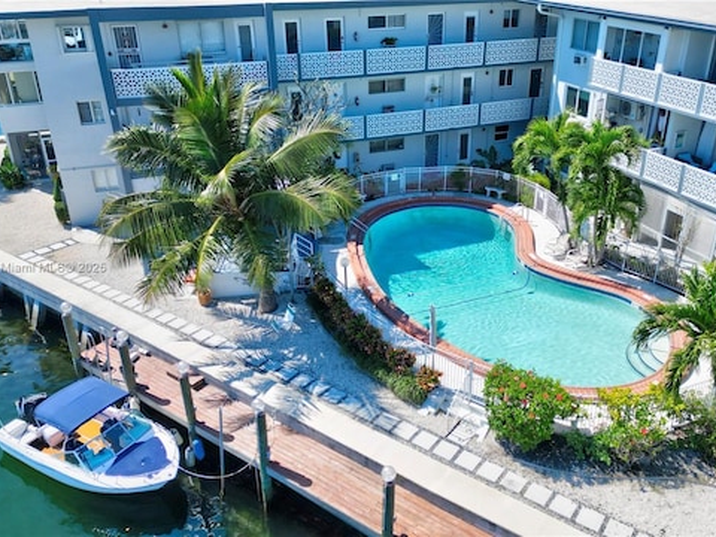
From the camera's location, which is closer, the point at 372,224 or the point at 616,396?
the point at 616,396

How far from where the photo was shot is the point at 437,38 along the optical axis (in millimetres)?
35568

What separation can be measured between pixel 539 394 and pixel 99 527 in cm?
1289

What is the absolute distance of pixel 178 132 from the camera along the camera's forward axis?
69.9 feet

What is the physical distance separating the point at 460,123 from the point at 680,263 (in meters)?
14.3

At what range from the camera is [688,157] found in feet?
89.5

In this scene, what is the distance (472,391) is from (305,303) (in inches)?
323

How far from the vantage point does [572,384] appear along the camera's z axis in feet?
68.4

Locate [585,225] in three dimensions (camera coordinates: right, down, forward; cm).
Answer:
(1006, -188, 2840)

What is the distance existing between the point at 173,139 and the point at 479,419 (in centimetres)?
1331

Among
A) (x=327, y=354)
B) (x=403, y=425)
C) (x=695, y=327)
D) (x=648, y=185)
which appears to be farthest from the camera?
(x=648, y=185)

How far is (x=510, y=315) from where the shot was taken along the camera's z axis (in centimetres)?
2471

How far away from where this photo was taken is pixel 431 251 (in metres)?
30.3

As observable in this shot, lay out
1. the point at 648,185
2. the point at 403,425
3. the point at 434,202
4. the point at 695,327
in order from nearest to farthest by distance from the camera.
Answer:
the point at 695,327 < the point at 403,425 < the point at 648,185 < the point at 434,202

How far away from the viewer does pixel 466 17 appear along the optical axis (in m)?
35.2

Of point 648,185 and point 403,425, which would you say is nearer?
point 403,425

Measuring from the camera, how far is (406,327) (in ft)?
77.1

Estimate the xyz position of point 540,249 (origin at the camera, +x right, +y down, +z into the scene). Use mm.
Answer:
(8141, -830, 28703)

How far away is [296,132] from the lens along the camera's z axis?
22.5 metres

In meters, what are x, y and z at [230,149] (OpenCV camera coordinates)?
(-4.23, -3.94, 21.99)

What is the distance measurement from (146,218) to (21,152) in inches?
808

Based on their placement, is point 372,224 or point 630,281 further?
point 372,224

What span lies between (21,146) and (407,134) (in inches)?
845
